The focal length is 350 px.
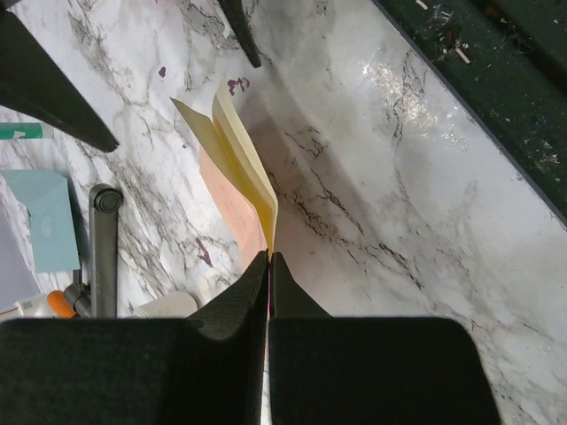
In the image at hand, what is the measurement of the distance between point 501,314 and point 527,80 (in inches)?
3.93

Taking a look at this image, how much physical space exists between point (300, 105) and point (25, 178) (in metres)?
0.453

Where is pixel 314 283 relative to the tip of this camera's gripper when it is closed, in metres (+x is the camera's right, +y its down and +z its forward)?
(0.025, 0.023, 0.069)

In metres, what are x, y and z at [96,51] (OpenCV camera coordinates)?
(-0.181, -0.157, 0.326)

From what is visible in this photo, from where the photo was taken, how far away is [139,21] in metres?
0.275

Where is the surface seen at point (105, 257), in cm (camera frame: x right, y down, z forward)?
(-19.6, 4.4, 37.5)

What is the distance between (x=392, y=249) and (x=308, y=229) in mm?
53

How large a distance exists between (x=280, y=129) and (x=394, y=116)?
7.1 centimetres

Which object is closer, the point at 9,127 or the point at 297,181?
the point at 297,181

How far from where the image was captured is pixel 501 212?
0.481 ft

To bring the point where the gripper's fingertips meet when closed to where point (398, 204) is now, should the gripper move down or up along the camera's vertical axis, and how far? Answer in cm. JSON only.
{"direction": "up", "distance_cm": 2.5}

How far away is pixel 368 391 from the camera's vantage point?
31 millimetres

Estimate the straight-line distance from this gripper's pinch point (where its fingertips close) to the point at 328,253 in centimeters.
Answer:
6.6

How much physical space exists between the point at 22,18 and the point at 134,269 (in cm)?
33.9

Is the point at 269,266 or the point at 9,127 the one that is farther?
the point at 9,127

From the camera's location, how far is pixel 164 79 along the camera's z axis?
0.270 meters

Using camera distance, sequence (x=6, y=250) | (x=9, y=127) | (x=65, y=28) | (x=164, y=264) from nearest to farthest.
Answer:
1. (x=164, y=264)
2. (x=65, y=28)
3. (x=9, y=127)
4. (x=6, y=250)

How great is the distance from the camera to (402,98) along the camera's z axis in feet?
0.533

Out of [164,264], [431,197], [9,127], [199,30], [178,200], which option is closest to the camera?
[431,197]

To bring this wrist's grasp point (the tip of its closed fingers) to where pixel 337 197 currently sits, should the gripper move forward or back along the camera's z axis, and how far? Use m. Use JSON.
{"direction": "forward", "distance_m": 0.046}

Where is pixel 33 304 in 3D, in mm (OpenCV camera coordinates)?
(-401, 138, 543)

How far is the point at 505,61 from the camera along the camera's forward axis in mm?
138

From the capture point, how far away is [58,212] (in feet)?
1.472

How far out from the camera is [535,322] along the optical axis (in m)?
0.147

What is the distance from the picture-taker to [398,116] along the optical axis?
16.5 centimetres

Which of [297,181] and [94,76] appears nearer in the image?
[297,181]

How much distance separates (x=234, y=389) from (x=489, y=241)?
13.7 cm
